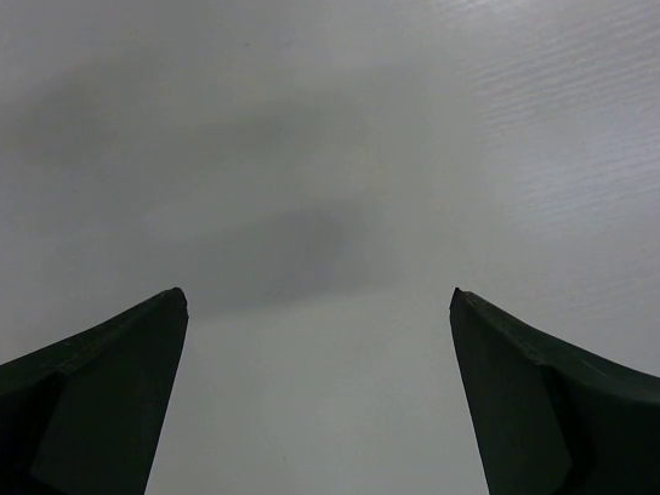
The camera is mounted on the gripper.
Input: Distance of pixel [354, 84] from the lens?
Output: Estimated at 187 mm.
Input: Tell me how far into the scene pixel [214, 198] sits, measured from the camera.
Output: Maybe 214 mm.
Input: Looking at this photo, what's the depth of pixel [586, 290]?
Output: The camera is 228 mm from pixel [586, 290].
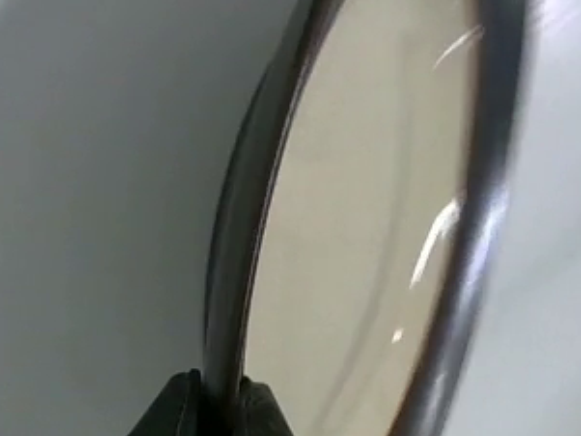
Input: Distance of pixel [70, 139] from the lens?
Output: Estimated at 202 mm.
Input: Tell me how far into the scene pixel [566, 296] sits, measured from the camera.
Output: Maybe 358 mm.
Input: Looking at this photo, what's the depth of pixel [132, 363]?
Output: The camera is 226 mm from pixel [132, 363].
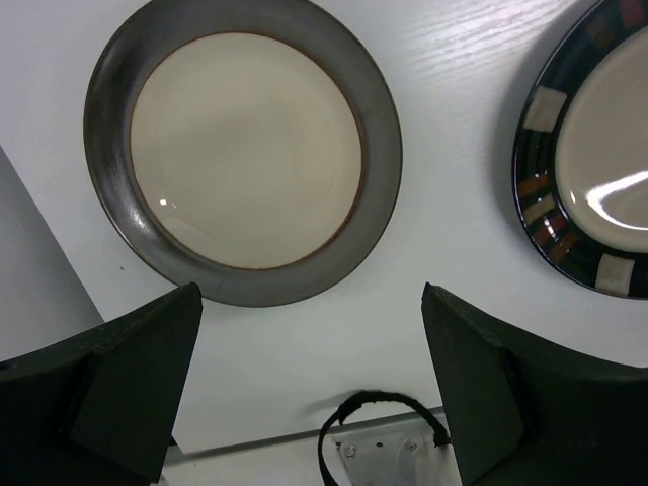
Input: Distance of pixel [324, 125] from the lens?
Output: Estimated at 285 mm.
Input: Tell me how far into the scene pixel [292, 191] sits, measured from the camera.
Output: Maybe 305 mm.
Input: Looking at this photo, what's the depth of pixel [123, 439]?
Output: The camera is 93 mm from pixel [123, 439].
